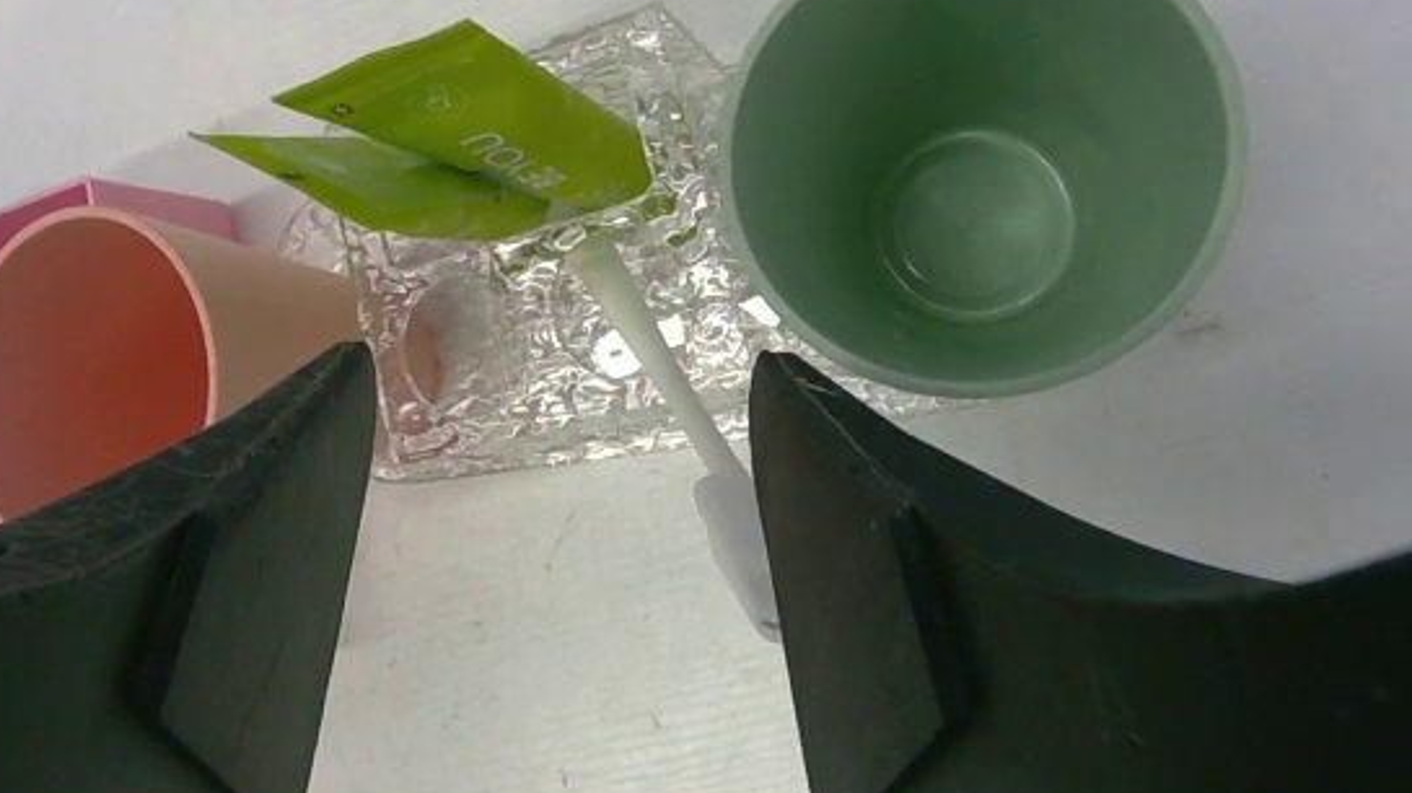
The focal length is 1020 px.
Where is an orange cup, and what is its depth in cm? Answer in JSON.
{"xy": [79, 379], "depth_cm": 28.9}
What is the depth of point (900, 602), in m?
0.082
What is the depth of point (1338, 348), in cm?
26.4
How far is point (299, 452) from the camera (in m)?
0.109
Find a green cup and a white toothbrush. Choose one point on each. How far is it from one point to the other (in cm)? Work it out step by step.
Green cup: pixel (970, 161), depth ~ 29.6 cm
White toothbrush: pixel (654, 353), depth ~ 32.7 cm
Gap in the image plane ~ 10.7 cm
Depth gap = 32.7 - 29.6 = 3.1 cm
Distance = sqrt(gap in the image plane**2 + depth gap**2) = sqrt(10.7**2 + 3.1**2) = 11.1 cm
